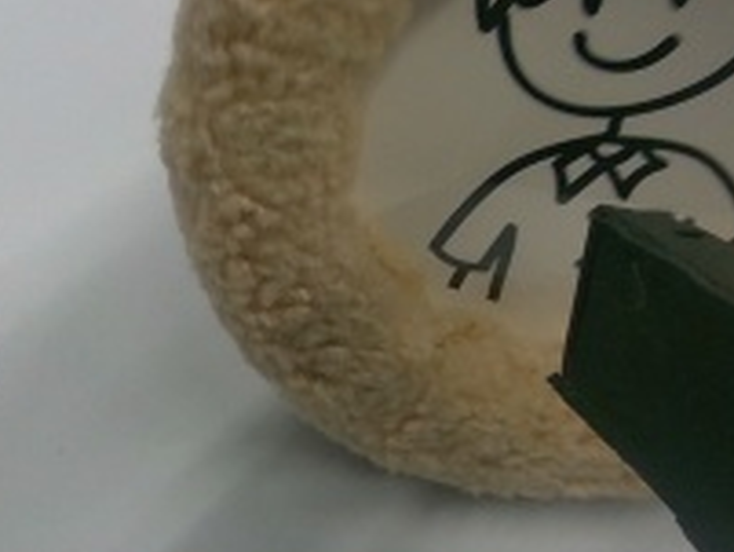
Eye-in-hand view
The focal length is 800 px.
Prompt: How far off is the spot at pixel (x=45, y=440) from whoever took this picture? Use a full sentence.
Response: The camera is separated from the spot at pixel (x=45, y=440) by 142 mm.

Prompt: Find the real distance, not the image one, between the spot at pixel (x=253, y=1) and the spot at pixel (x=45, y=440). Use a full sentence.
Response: The spot at pixel (x=45, y=440) lies at a distance from the spot at pixel (x=253, y=1) of about 93 mm.

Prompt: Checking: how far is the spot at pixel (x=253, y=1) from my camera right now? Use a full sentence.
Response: The spot at pixel (x=253, y=1) lies at roughly 93 mm from the camera.

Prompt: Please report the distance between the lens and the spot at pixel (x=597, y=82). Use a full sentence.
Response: In camera coordinates, the spot at pixel (x=597, y=82) has a depth of 122 mm.

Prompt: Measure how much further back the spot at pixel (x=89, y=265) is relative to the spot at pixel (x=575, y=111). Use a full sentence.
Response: The extra depth of the spot at pixel (x=89, y=265) over the spot at pixel (x=575, y=111) is 45 mm.

